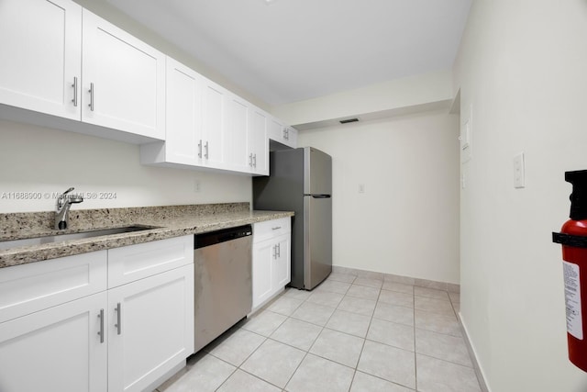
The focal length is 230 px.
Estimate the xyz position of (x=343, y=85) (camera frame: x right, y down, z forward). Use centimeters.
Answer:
(62, -137, 283)

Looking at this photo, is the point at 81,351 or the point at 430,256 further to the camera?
the point at 430,256

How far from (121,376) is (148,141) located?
1445 millimetres

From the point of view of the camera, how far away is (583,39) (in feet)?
1.82

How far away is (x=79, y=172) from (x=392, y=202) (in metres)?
3.08

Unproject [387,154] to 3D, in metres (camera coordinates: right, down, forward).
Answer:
(1.24, -0.54, 2.99)

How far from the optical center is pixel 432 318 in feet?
6.82

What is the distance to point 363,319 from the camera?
2062 millimetres

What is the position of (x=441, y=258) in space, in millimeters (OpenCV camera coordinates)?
(1776, 748, 2725)

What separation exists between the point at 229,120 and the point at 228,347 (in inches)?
75.8

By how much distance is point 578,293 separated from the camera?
1.36ft

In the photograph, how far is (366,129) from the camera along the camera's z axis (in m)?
3.12

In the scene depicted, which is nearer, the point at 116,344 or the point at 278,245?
the point at 116,344

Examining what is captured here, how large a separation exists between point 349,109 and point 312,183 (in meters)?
1.09

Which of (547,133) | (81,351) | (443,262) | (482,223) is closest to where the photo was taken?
(547,133)

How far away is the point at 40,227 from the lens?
1.31 metres

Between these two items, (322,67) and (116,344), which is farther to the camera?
(322,67)

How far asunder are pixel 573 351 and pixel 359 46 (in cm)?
236

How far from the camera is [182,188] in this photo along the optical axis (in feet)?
7.13

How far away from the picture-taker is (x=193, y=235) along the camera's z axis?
1.48 meters

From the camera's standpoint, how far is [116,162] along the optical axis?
1678 millimetres

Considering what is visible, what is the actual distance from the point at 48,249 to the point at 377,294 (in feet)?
8.91

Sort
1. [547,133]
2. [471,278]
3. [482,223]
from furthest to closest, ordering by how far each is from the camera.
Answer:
[471,278] → [482,223] → [547,133]
